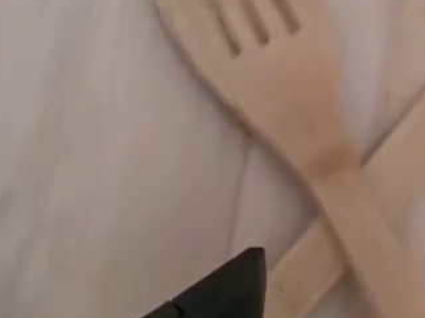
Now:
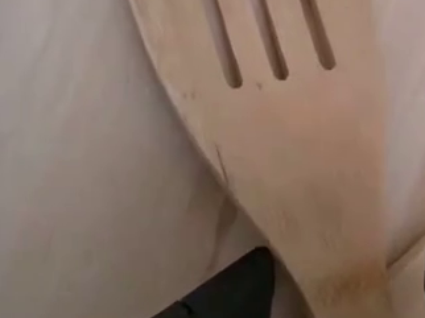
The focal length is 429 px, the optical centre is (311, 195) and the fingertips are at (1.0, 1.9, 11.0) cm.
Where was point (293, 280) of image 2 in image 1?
[294, 168]
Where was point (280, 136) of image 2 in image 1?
[272, 83]
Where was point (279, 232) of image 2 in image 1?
[279, 133]
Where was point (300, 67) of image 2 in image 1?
[278, 39]
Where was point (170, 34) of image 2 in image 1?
[186, 23]
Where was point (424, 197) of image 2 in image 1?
[383, 112]
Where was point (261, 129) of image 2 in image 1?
[259, 81]
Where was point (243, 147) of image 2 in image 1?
[247, 89]
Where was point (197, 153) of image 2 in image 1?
[219, 100]
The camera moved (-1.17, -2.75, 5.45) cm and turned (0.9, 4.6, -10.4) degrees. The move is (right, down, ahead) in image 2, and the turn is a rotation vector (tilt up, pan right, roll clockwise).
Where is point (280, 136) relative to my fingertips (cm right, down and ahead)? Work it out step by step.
In image 1: (272, 83)
Lens distortion: small
Without the rotation = (272, 83) rotated by (-0.9, -4.6, 10.4) degrees = (258, 81)
Parallax in y = 81 − 136 = -55 px
Pixels from centre = 81 − 195 = -114 px
Depth = (focal length × move down − pixels from centre × move ahead) ÷ parallax = (429 × (-2.75) − (-114) × 5.45) ÷ (-55) = (-1179.75 − (-621.3)) ÷ (-55) = -558.45 ÷ (-55) = 10.2 cm
Right of the camera = (x − centre x) × depth ÷ focal length = (280 − 311) × 10.2 ÷ 429 = -0.7 cm
Down from the camera = (y − centre y) × depth ÷ focal length = (136 − 195) × 10.2 ÷ 429 = -1.4 cm
From the fingertips = (right, down, depth) − fingertips = (-0.7, -1.4, 10.2) − (1.0, 1.9, 11.0) = (-1.7, -3.3, -0.8) cm
Is that point where the fingertips would close? no
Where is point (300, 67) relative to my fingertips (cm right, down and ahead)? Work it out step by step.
In image 1: (278, 39)
Lens distortion: small
Without the rotation = (278, 39) rotated by (-0.9, -4.6, 10.4) degrees = (272, 39)
Parallax in x = 272 − 300 = -28 px
Pixels from centre = 272 − 311 = -39 px
Depth = (focal length × move right − pixels from centre × move ahead) ÷ parallax = (429 × (-1.17) − (-39) × 5.45) ÷ (-28) = (-501.93 − (-212.55)) ÷ (-28) = -289.38 ÷ (-28) = 10.3 cm
Right of the camera = (x − centre x) × depth ÷ focal length = (300 − 311) × 10.3 ÷ 429 = -0.3 cm
Down from the camera = (y − centre y) × depth ÷ focal length = (67 − 195) × 10.3 ÷ 429 = -3.1 cm
From the fingertips = (right, down, depth) − fingertips = (-0.3, -3.1, 10.3) − (1.0, 1.9, 11.0) = (-1.3, -5.0, -0.7) cm
Is that point where the fingertips would close? no
